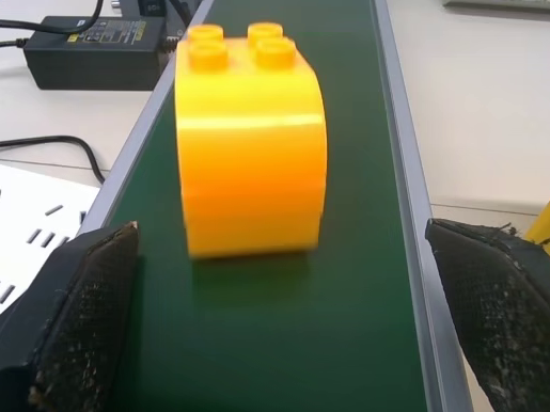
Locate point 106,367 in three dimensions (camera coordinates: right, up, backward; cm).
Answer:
(-3.1, -3.0, -7.6)

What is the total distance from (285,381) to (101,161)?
7.66 inches

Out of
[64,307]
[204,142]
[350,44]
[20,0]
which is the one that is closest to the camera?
[64,307]

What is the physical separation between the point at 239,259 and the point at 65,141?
193mm

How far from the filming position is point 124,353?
0.289 feet

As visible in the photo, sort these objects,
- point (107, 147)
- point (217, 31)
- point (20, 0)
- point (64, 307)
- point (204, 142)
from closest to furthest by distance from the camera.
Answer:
point (64, 307)
point (204, 142)
point (217, 31)
point (107, 147)
point (20, 0)

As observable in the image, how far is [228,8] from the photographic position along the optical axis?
223 millimetres

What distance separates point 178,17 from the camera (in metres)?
0.326

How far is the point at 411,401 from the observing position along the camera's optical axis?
3.43 inches

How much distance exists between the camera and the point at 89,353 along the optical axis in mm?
68

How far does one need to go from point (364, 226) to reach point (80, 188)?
0.132 meters

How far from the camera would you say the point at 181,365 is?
0.288 ft

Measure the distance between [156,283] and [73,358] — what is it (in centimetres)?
4.0

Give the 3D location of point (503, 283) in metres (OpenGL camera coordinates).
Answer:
(0.039, -0.013, -0.073)

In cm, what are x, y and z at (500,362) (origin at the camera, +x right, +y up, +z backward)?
(3.9, -2.7, -7.5)

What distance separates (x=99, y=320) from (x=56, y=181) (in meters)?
0.138

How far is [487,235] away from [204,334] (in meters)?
0.061

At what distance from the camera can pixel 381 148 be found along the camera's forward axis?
0.470ft

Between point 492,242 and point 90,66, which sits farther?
point 90,66

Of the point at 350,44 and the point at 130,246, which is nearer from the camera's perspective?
the point at 130,246

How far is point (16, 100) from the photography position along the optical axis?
0.278 metres

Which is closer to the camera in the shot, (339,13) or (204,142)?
(204,142)

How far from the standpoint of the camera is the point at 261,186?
0.304 feet
